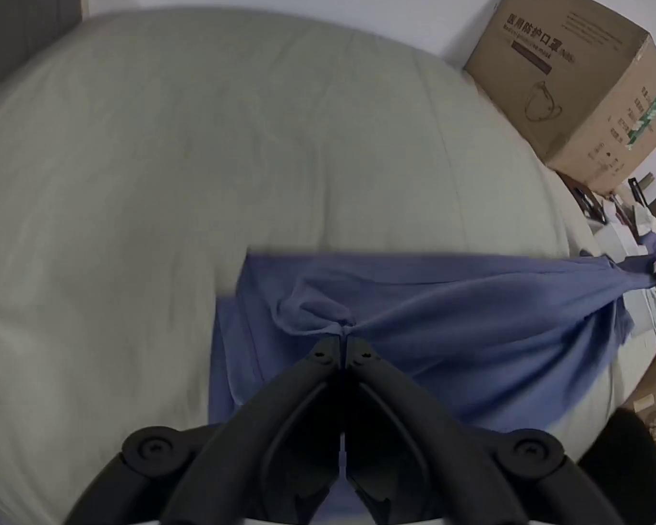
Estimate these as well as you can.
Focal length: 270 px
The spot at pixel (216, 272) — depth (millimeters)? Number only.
207
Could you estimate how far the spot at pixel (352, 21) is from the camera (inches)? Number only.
26.5
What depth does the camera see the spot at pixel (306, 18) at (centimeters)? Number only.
62.1
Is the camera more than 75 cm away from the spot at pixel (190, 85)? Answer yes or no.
no
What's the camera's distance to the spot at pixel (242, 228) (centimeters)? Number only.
23.2
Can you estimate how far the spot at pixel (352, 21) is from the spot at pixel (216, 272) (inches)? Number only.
37.6
